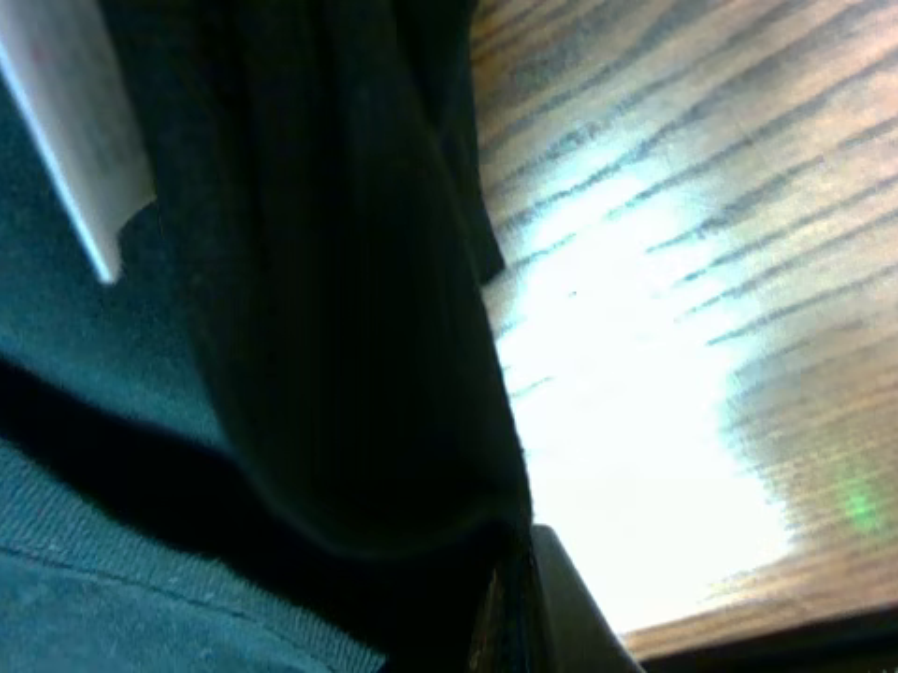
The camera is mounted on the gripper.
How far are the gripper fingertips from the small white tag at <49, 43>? approx 0.118 metres
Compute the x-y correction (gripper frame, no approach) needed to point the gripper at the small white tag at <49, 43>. 0.081 metres left, then 0.074 metres up
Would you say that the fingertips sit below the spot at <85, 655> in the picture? no
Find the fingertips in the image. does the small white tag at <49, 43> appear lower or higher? higher
